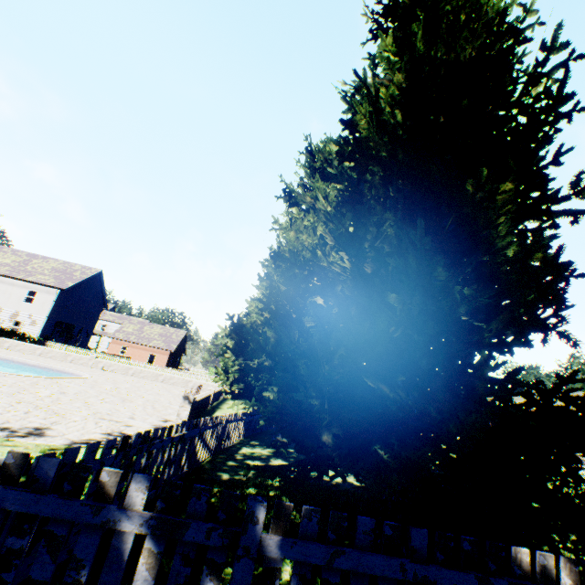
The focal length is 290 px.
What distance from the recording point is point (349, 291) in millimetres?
4598

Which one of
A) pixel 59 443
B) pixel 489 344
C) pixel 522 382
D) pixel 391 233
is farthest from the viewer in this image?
pixel 59 443

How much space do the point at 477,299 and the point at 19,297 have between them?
144 ft

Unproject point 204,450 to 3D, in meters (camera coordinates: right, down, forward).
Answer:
(-2.17, 3.87, 7.18)

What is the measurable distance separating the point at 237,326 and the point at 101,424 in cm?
478

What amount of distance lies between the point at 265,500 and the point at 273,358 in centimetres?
185

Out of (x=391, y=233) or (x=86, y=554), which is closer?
(x=86, y=554)

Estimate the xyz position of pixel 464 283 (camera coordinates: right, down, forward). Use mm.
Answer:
(2490, -125, 4227)

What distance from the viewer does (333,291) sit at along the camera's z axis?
4.52m

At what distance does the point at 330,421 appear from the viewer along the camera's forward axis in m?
3.84

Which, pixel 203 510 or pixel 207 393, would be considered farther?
pixel 207 393

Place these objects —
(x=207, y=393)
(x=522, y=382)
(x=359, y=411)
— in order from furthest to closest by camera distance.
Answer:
1. (x=207, y=393)
2. (x=359, y=411)
3. (x=522, y=382)

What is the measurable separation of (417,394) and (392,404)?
675 mm

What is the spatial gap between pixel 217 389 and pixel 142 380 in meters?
7.66

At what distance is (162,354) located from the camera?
170 feet

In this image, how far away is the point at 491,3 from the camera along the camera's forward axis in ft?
17.2

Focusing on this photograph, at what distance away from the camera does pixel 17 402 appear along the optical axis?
28.3ft

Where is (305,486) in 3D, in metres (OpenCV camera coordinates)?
(0.31, 4.59, 6.91)

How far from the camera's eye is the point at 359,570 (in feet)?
6.60

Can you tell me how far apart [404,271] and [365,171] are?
2.14m

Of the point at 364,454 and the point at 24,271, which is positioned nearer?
the point at 364,454

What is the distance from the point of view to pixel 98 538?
189 centimetres

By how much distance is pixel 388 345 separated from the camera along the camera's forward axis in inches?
158
